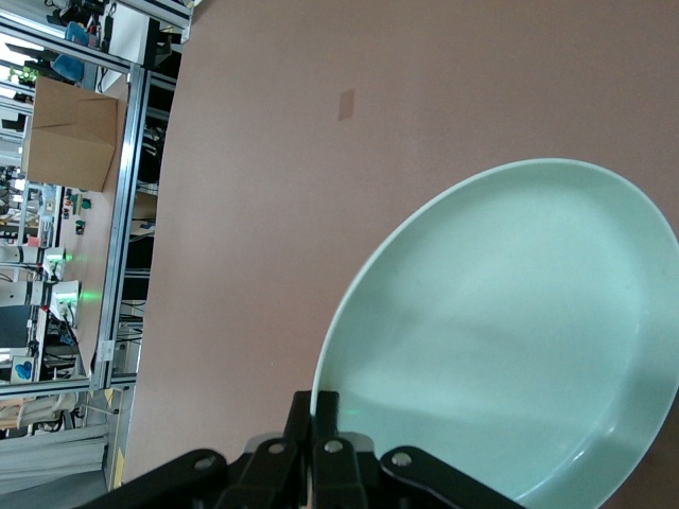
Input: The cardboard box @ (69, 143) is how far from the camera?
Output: I'd estimate 146.4 cm.
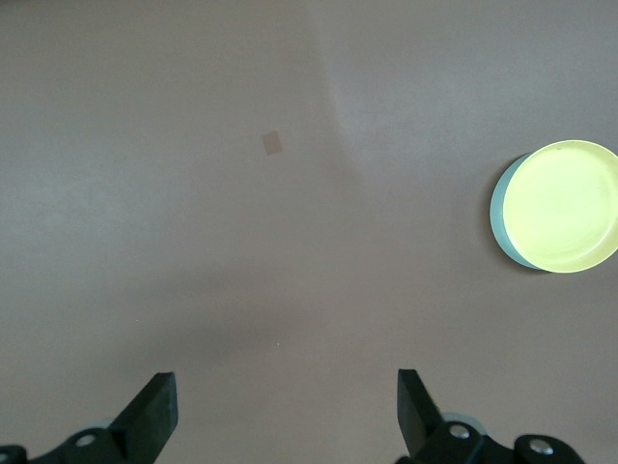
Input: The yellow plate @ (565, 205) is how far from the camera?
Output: I'd estimate 54.1 cm.
